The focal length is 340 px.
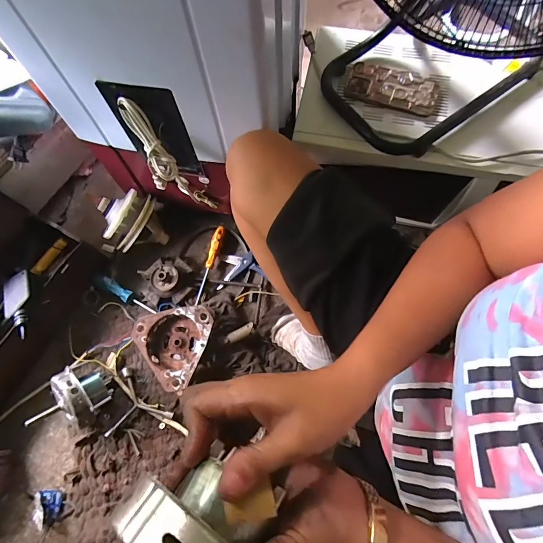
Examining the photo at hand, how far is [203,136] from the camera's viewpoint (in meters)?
0.568

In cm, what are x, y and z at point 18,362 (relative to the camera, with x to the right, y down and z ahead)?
(-52.0, 18.7, 70.7)

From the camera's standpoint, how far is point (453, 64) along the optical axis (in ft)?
2.060

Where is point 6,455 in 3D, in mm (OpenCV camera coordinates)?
(-515, 357, 669)

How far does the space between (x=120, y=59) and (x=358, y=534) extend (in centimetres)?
58.3

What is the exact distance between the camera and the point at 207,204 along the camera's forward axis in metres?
0.761

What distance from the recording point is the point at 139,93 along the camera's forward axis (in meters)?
0.515

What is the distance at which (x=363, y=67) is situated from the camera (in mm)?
647

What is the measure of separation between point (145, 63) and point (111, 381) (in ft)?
1.907

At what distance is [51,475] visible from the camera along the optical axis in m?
0.684

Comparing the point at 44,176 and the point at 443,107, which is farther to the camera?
the point at 44,176

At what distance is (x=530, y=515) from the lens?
19.1 cm

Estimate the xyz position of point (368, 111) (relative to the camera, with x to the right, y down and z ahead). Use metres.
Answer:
(0.176, -0.290, 0.626)

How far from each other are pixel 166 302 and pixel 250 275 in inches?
7.68

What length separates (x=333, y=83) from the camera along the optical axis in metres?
0.631

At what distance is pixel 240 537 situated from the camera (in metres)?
0.200

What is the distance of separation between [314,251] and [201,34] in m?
0.312

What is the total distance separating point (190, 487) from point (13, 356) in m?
0.671

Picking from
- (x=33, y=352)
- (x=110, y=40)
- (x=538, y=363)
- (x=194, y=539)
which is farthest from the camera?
(x=33, y=352)

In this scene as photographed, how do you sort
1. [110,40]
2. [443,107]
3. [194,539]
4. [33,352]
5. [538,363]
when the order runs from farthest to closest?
[33,352]
[443,107]
[110,40]
[538,363]
[194,539]

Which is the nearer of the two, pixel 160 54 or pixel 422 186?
pixel 160 54

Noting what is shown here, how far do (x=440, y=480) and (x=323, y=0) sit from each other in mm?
1372

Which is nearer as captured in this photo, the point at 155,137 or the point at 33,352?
the point at 155,137
